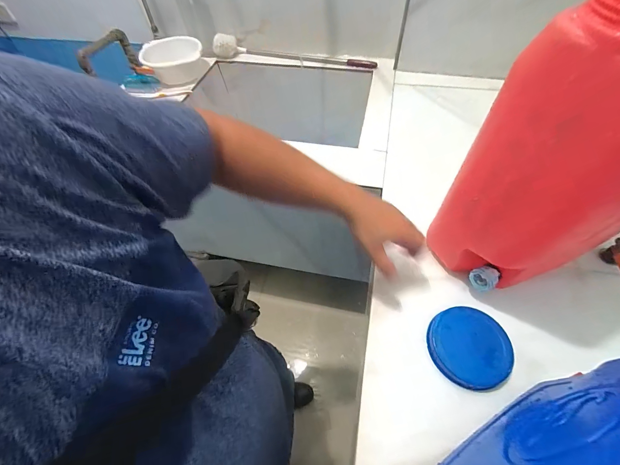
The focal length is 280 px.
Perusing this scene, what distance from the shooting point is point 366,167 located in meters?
0.740

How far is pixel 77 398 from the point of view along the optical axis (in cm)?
15.2

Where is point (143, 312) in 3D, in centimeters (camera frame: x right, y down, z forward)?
(-11.6, 5.6, 19.6)

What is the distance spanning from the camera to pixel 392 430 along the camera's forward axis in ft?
1.347

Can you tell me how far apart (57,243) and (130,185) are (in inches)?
2.47

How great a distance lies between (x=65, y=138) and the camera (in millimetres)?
161

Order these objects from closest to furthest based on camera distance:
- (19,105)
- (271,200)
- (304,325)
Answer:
(19,105)
(271,200)
(304,325)

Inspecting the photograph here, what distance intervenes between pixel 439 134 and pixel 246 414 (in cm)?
96.6

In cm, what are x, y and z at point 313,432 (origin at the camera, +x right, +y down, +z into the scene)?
(1.8, 103.8, 145.1)

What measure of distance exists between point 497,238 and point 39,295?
19.26 inches

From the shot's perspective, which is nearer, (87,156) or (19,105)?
(19,105)

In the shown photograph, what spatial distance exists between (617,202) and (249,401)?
1.477ft

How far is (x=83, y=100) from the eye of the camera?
0.183 m

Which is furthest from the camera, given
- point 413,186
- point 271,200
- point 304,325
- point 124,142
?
point 304,325

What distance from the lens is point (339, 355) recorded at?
1.367 metres

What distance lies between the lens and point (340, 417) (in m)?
1.451

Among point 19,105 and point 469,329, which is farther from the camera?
point 469,329

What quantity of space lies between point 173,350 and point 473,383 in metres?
0.425

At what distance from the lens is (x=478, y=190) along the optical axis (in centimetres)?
38.2

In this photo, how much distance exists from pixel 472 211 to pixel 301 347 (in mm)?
1218

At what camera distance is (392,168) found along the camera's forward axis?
1.104 m

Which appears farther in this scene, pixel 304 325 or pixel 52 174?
pixel 304 325

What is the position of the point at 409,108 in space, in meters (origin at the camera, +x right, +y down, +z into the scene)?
(0.329, -0.411, 0.923)
